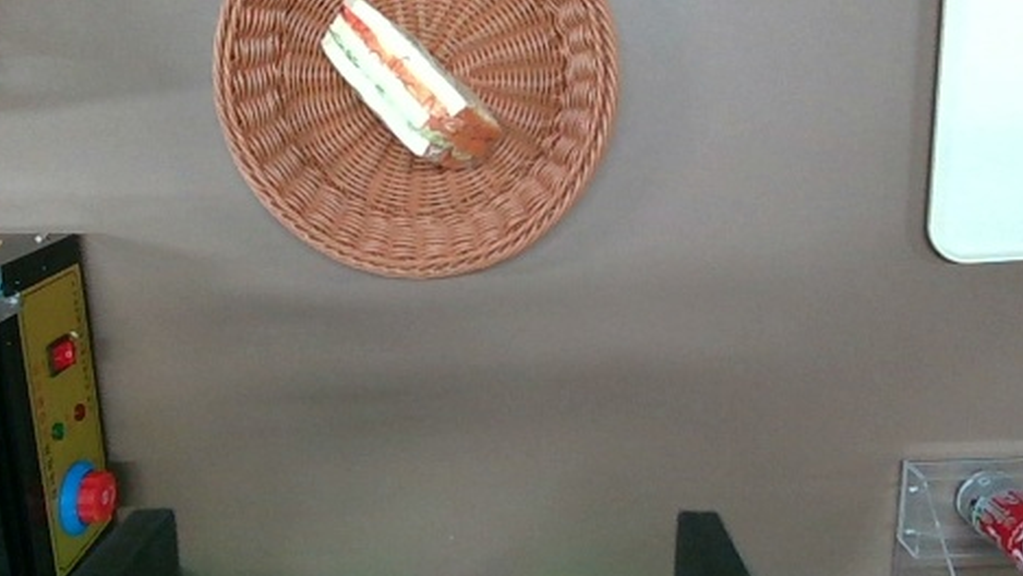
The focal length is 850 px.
Q: Which of the two, the reddish-brown wicker basket at pixel [295, 177] or the sandwich at pixel [413, 84], is physically smaller?
A: the sandwich
Q: Say whether the reddish-brown wicker basket at pixel [295, 177] appears up or down from the sandwich at pixel [413, 84] in the image.
A: down
